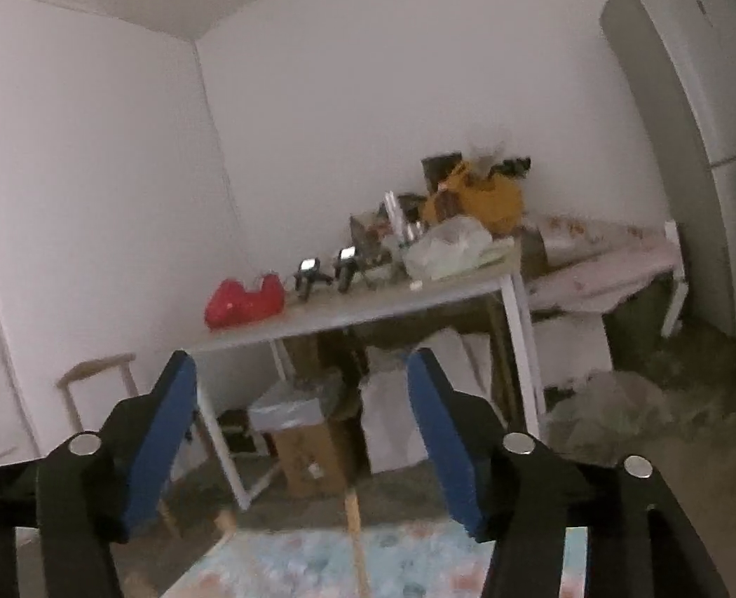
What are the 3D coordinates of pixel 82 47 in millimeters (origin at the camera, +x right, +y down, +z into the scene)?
(-1596, -1422, 1755)

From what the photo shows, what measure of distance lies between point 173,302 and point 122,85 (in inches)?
53.01

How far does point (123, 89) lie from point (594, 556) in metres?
2.748

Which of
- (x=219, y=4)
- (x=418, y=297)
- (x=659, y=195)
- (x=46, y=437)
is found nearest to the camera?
(x=418, y=297)

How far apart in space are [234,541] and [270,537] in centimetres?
6.2

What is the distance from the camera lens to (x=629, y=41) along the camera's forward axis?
4.919 feet

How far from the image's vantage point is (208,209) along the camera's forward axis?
251.1 cm

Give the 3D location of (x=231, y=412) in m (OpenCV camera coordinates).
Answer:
(-0.714, 0.624, 2.197)

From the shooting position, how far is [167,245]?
2165 millimetres

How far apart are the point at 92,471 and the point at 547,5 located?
2579mm

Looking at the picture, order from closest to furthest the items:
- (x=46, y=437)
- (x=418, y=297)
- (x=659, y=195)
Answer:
(x=418, y=297) < (x=46, y=437) < (x=659, y=195)

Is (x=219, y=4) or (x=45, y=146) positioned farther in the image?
(x=219, y=4)

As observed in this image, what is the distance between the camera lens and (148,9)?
6.728 ft

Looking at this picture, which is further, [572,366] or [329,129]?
[329,129]

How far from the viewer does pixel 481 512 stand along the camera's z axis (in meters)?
0.069

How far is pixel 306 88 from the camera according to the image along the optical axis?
7.756ft

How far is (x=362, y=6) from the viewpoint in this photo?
2.139 metres

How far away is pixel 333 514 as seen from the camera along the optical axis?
138.0cm

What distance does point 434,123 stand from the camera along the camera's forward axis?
7.067ft

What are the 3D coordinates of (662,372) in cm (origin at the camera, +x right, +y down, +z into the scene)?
(124.2, 33.5, 148.7)

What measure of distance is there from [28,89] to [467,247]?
2.140 meters

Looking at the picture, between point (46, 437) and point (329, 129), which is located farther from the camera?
point (329, 129)

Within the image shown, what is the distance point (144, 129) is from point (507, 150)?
2041mm
